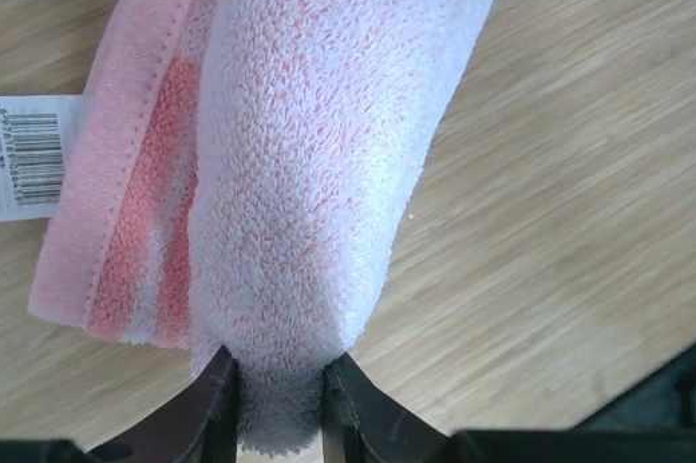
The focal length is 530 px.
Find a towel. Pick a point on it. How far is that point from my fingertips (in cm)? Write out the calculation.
Where the fingertips would meet: pixel (285, 351), depth ≈ 14.9 cm
Towel: pixel (234, 224), depth ≈ 11.5 cm
Forward = object depth - fingertip depth = 11.5 - 14.9 = -3.4 cm
Right of the fingertips ≈ -1.0 cm
Down from the fingertips ≈ -3.2 cm
Straight-line distance = sqrt(forward^2 + right^2 + down^2) = sqrt((-3.4)^2 + (-1.0)^2 + (-3.2)^2) = 4.8 cm
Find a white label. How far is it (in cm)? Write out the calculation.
Pixel: (26, 135)
Opposite edges: (27, 97), (29, 219)
Size in pixels = sqrt((29 - 27)^2 + (219 - 97)^2) = 122 px
Real size ≈ 3.2 cm
Depth = focal length * real size / size in pixels = 530 * 3.2 / 122 = 13.9 cm
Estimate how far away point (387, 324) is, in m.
0.200
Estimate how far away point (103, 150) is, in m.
0.131
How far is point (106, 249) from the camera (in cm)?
13.3
